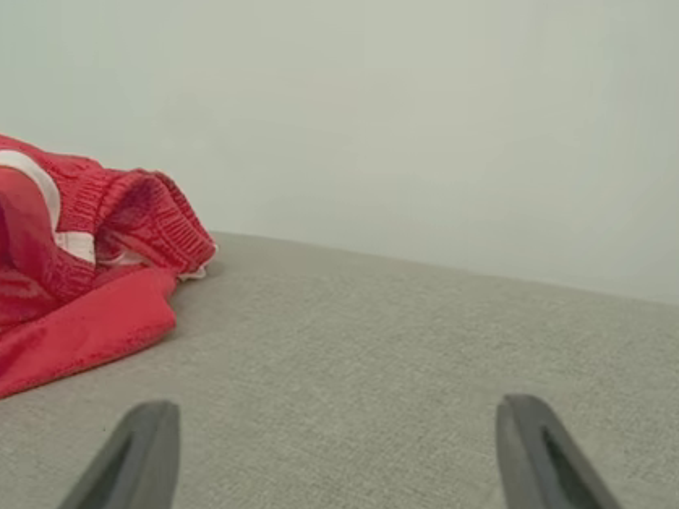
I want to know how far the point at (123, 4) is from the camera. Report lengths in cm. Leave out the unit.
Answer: 81.8
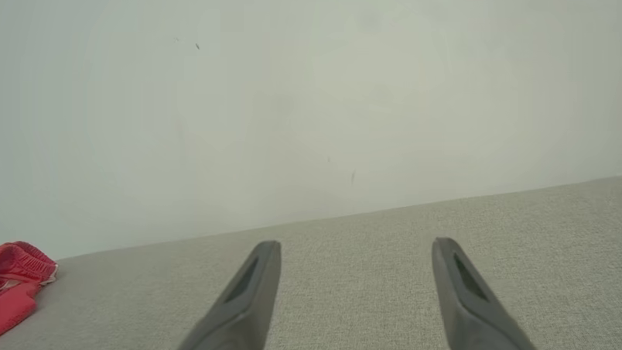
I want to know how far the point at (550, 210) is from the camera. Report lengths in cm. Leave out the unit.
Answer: 36.0
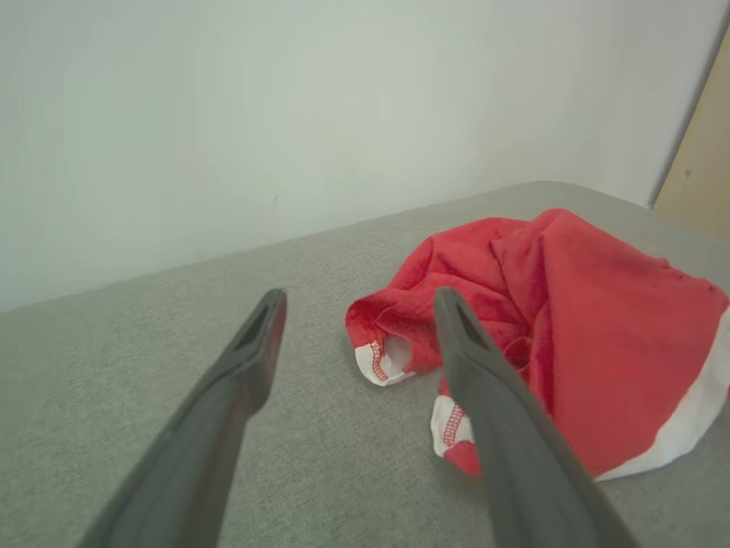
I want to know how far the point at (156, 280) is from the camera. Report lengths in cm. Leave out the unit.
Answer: 35.1
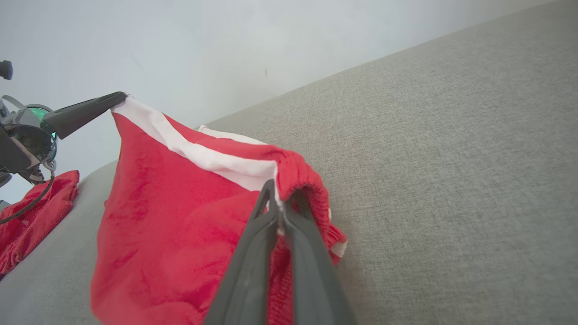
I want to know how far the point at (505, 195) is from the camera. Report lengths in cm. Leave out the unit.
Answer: 11.6
